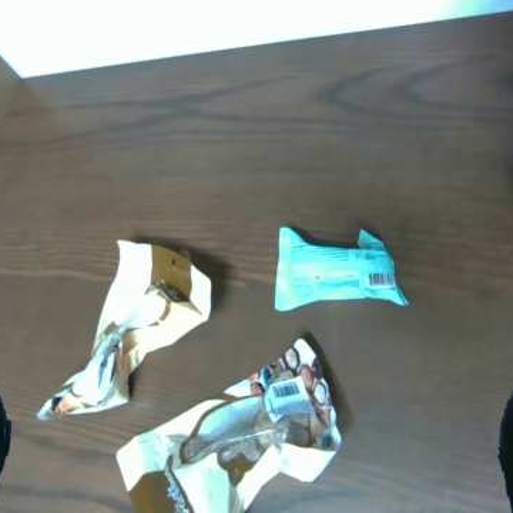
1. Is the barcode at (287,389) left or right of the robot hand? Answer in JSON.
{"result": "right"}
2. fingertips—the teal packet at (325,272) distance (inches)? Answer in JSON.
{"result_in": 14.2}
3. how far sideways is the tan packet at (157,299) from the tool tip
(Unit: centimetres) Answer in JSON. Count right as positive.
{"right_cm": -7.0}
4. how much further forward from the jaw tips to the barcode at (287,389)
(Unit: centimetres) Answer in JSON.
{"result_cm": 26.9}
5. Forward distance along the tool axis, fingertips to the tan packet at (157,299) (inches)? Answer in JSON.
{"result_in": 13.3}
